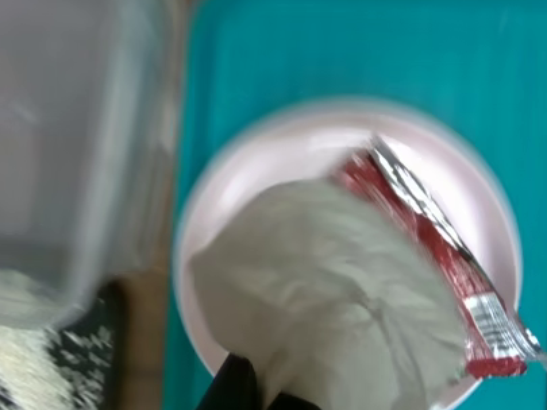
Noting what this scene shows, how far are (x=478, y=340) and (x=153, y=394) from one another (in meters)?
0.19

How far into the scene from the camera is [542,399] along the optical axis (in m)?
0.26

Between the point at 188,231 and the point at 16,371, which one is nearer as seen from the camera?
the point at 188,231

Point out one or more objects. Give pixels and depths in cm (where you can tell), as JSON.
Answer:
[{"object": "white plate", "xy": [219, 200], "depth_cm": 24.6}, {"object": "red-and-silver foil wrapper", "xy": [442, 267]}, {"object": "crumpled white napkin", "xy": [334, 294]}]

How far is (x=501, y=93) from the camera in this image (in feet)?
0.83

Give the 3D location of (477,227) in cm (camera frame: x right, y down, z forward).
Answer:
(11.2, 1.2, 24.3)

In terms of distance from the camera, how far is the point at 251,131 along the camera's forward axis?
0.26m

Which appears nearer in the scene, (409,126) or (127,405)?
(409,126)

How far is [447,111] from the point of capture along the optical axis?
0.26 metres

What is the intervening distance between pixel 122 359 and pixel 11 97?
0.18m

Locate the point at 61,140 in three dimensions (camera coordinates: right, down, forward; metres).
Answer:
(-0.130, -0.039, 0.264)

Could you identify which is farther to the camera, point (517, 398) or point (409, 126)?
point (517, 398)

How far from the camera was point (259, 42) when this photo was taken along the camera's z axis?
258mm

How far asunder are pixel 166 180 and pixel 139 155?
0.02 meters

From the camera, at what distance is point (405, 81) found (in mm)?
256

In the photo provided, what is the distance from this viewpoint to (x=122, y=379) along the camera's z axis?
0.27m

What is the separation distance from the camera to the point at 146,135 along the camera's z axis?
0.25 meters

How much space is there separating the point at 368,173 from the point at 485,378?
0.469 ft
